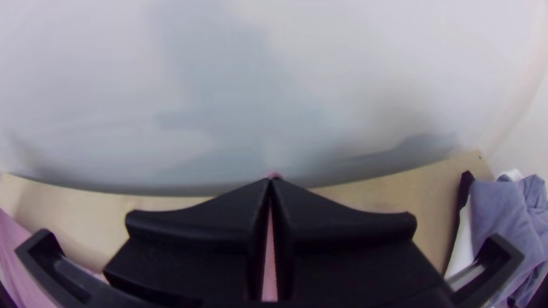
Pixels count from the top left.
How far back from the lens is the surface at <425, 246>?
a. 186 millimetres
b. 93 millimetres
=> a.
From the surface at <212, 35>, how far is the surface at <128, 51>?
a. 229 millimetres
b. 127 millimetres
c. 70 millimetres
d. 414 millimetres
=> c.
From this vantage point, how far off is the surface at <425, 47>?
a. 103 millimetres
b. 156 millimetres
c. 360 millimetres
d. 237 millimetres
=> b.
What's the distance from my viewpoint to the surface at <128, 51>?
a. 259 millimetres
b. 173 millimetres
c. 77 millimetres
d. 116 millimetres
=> d.
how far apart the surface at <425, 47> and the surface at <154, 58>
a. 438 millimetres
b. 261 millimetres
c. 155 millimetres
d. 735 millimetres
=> b.
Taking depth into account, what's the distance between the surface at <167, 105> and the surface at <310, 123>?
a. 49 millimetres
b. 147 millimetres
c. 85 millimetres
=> b.
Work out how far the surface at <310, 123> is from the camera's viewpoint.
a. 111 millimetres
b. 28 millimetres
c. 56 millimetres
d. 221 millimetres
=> d.
